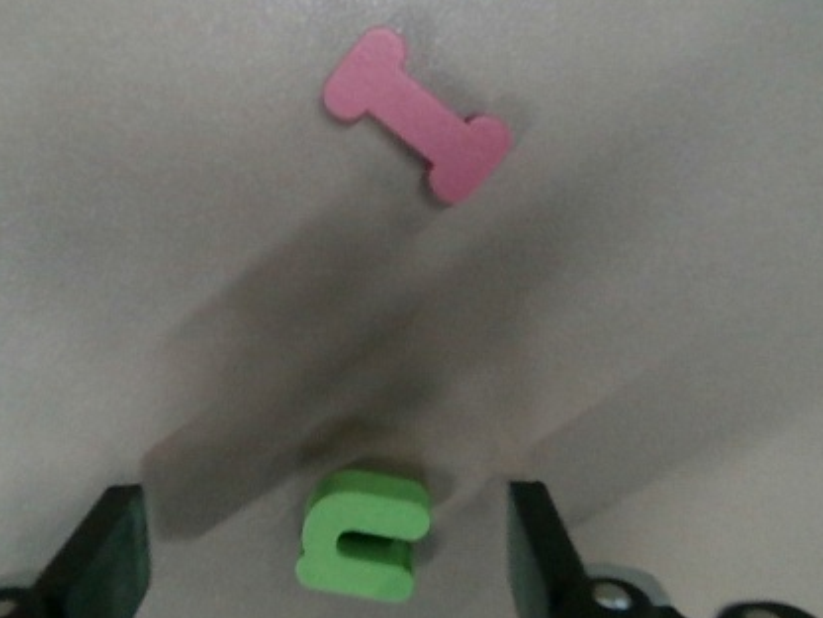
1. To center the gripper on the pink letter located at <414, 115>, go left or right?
right
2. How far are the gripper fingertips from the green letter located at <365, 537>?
11 mm
